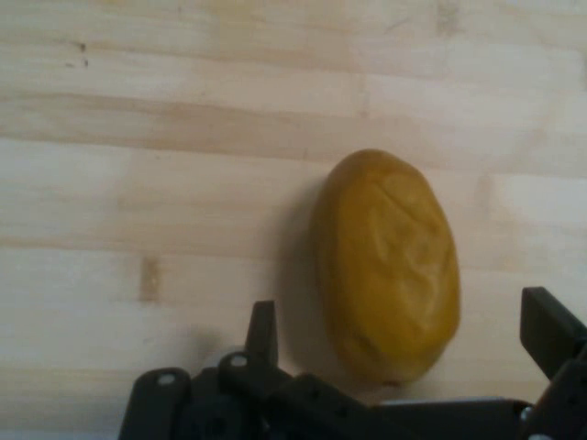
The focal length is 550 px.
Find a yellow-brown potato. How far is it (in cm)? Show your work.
Position in the image: (382, 237)
Opposite edges: (370, 150), (403, 381)
Apparent span = √((403 - 370)² + (381 - 150)²) = 233 px
Physical span ≈ 8.9 cm
Depth = focal length × physical span / apparent span = 550 × 8.9 / 233 = 21.0 cm
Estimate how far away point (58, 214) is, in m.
0.232
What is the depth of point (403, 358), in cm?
19.6
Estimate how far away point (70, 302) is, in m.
0.226
